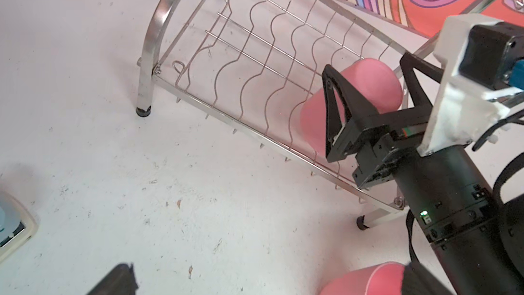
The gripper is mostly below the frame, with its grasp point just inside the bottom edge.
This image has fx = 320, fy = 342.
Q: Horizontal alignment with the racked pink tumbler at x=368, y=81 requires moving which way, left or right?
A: Right
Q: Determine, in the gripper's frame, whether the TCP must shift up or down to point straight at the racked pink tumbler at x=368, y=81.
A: Down
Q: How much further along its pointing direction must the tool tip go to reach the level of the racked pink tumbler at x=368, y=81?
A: 228 millimeters
